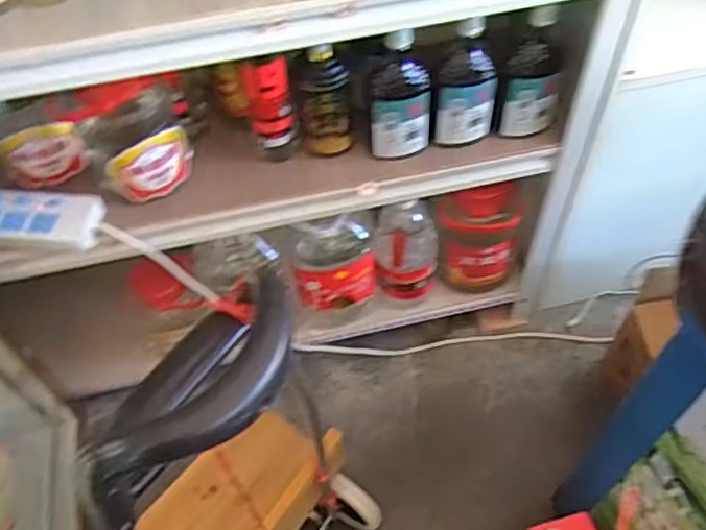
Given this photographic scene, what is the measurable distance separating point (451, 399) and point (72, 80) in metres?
0.898

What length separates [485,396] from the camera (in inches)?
52.07

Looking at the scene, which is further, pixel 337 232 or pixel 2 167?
pixel 337 232

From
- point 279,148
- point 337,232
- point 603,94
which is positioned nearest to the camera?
point 603,94

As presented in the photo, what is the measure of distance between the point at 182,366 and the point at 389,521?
88.7cm

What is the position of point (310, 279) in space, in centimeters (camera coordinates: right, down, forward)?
(-7.6, 2.5, 120.8)

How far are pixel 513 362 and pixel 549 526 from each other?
47.1 cm

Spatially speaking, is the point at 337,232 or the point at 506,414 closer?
the point at 337,232

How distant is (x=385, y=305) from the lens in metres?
1.330

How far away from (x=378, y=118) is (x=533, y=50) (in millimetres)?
227

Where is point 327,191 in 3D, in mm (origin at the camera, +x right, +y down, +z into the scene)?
(-39, -111, 1015)

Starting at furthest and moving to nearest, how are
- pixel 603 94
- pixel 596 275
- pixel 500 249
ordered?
pixel 596 275 → pixel 500 249 → pixel 603 94

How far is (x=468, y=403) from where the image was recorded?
1.313 meters

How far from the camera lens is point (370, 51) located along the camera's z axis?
0.959 metres

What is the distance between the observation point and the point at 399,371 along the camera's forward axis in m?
1.365

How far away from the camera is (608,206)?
1345mm

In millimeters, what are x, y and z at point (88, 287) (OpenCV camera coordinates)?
(-513, 43, 1303)

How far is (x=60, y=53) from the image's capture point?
0.726 m

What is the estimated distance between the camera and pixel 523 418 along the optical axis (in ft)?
4.253

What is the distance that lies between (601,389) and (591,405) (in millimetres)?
35

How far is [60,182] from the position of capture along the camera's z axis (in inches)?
39.22

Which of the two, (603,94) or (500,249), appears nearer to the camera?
(603,94)

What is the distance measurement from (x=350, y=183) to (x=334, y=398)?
0.505m
